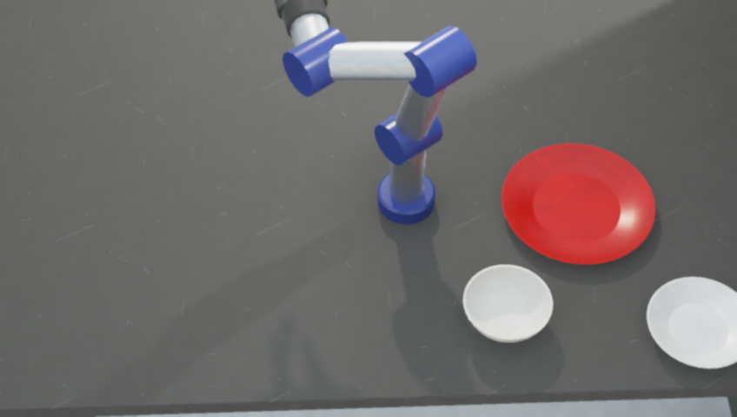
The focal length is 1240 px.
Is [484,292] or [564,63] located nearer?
[484,292]

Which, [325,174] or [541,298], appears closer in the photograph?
[541,298]

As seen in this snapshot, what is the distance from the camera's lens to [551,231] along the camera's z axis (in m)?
2.02

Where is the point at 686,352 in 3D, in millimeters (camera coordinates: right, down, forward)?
(483, 219, 1882)

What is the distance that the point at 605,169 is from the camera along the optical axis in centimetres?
209.5

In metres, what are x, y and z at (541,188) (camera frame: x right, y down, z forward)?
(0.291, -0.033, 2.079)

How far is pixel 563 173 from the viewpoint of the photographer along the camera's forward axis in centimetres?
209.9

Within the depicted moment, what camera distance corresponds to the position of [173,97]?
87.20 inches

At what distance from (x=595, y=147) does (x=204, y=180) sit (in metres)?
0.67

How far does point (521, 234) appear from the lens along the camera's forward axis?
2.00 metres

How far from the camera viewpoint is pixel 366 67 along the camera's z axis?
68.37 inches

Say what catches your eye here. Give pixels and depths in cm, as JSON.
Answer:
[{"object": "bowl", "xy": [507, 303], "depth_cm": 194.0}]

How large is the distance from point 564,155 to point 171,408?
78.5 centimetres

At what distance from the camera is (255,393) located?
185.0cm

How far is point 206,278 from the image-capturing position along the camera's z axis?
6.484 feet

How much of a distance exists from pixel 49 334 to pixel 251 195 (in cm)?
40.5

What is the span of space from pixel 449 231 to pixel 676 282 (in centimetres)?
37.0
